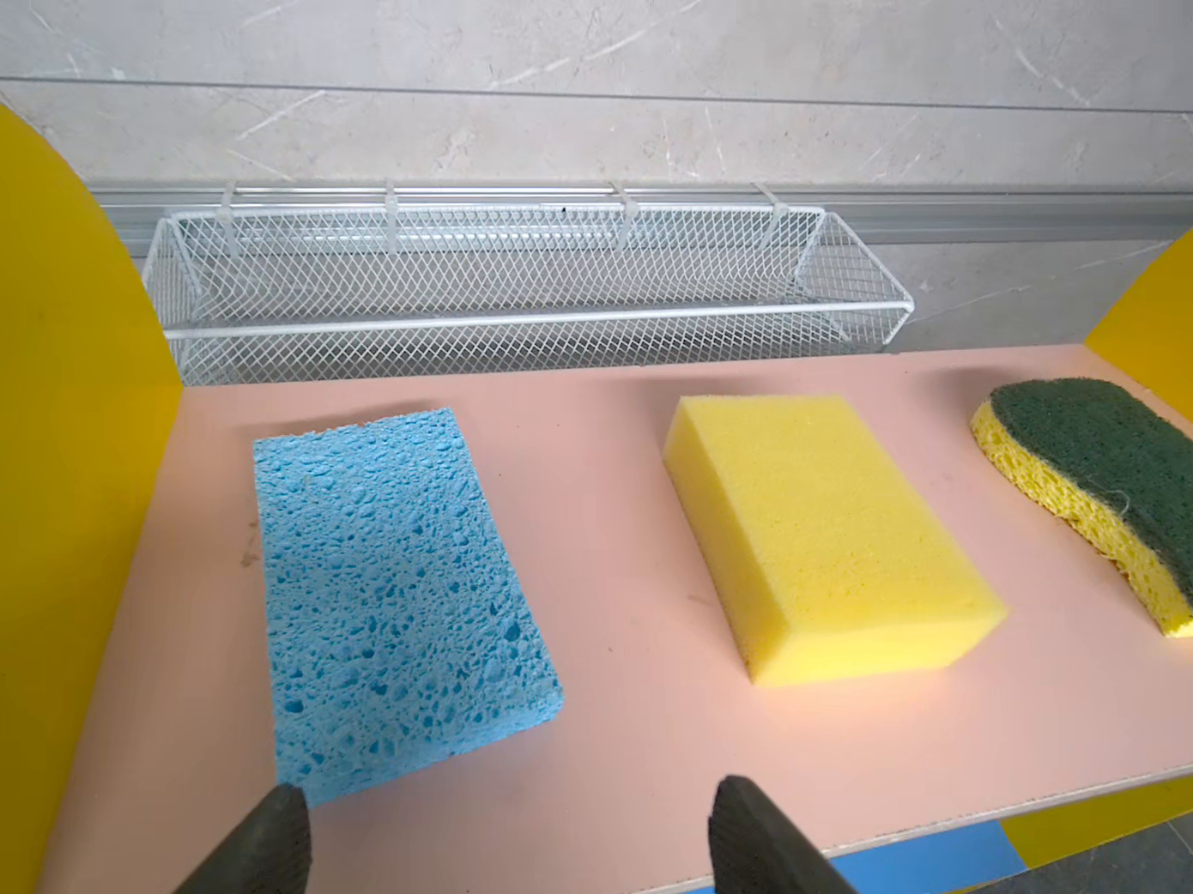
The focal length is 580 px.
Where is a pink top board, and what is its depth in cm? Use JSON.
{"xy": [561, 820], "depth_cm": 14.9}
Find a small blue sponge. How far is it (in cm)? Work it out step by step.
Position in the image: (413, 670)
Opposite edges: (268, 629), (504, 549)
Apparent size = sqrt((504 - 268)**2 + (629 - 549)**2) = 249 px
Physical size ~ 7.2 cm
Distance from the camera = focal length * physical size / apparent size = 580 * 7.2 / 249 = 16.8 cm
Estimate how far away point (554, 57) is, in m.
0.318
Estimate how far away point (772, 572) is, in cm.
17.0
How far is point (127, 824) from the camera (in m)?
0.140
